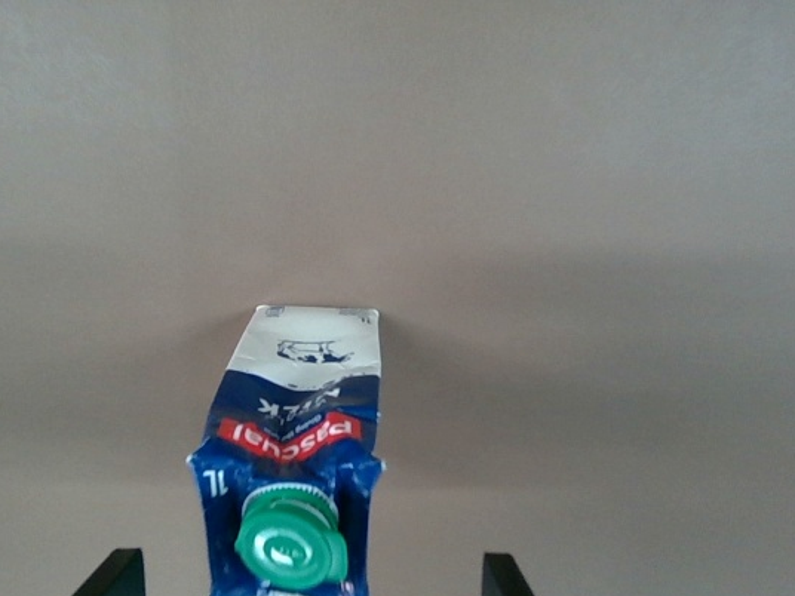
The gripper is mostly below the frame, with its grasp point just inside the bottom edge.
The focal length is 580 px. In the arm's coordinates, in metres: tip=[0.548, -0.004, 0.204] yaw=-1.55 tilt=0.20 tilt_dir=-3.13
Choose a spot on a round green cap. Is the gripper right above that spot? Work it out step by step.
Round green cap: pixel (288, 544)
Going straight down, the gripper lands at: (319, 555)
Offset right in the image ≈ -0.009 m
Offset up in the image ≈ 0.002 m
Image right, in the arm's axes = (cos(yaw), sin(yaw)) = (cos(-1.55), sin(-1.55)) = (0.021, -1.000)
Image up, in the arm's axes = (-sin(yaw), cos(yaw)) = (1.000, 0.021)
Move = offset right · image right + offset up · image up = -0.009 · (0.021, -1.000) + 0.002 · (1.000, 0.021) = (0.002, 0.009) m
New position = tip + move = (0.548, -0.004) + (0.002, 0.009) = (0.550, 0.005) m
Distance to move = √(0.002² + 0.009²) = 0.009 m
Lined up (within 0.02 m)? 0.009 < 0.02, so yes
